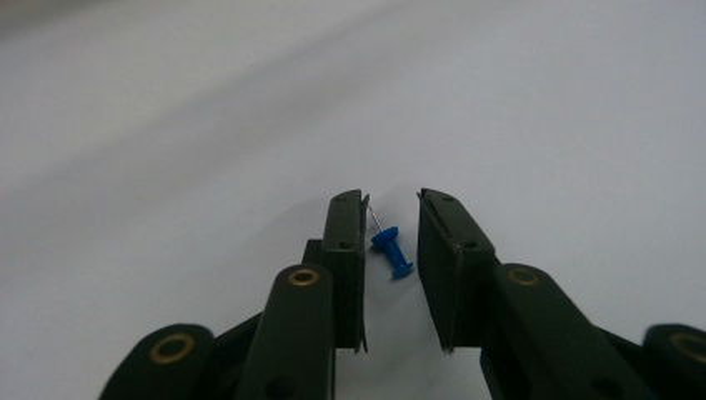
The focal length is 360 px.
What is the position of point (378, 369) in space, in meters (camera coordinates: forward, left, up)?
(0.099, -0.007, -0.047)

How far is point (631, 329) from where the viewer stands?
0.103m

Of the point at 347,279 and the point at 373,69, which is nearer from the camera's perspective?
the point at 347,279

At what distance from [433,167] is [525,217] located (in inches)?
1.33

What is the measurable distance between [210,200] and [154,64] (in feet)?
0.230

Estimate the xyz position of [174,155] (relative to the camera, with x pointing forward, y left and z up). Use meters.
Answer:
(0.128, 0.064, 0.016)

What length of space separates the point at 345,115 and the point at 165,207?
7.0cm

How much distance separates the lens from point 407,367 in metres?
0.099

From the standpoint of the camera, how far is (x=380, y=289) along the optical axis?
108mm

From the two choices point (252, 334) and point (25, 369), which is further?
point (25, 369)

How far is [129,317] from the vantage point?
10.6cm

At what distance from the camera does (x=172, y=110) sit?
0.449 ft

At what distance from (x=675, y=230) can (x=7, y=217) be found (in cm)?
21.8

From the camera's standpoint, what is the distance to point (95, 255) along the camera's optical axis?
0.113 meters

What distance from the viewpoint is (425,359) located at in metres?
0.100

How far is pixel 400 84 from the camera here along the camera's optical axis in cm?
14.1

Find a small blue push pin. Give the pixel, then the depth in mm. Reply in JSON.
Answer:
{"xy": [388, 250], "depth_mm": 107}

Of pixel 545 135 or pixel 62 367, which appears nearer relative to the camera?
pixel 62 367
